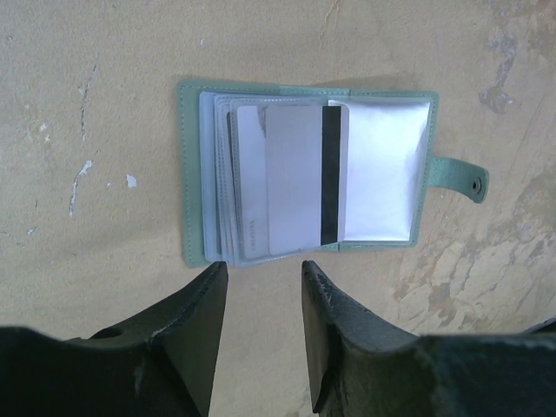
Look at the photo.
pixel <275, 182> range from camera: 8 in
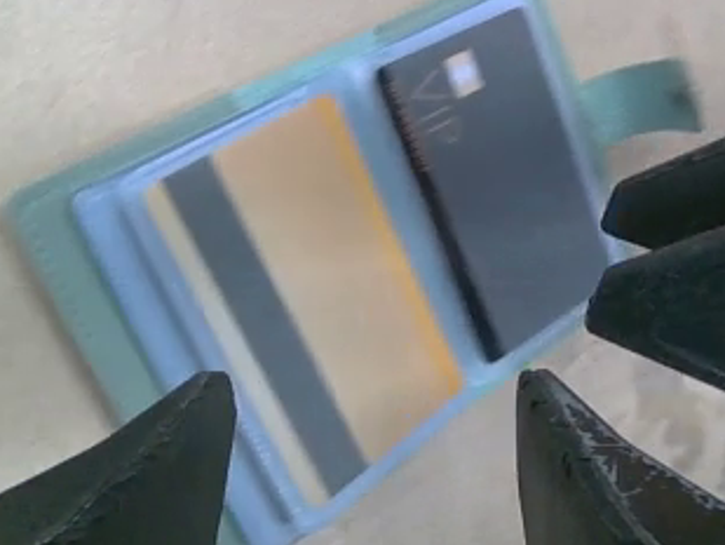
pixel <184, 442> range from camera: 4 in
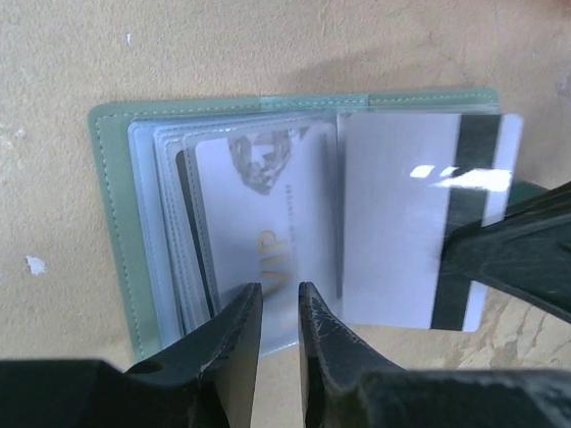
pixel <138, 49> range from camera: 5 in
